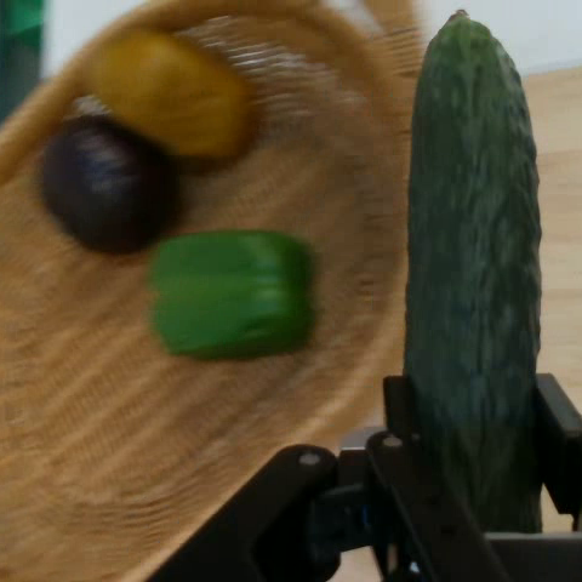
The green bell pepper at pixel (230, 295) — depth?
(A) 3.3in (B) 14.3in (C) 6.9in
B
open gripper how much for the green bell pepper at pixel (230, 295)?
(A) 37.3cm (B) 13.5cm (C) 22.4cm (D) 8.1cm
D
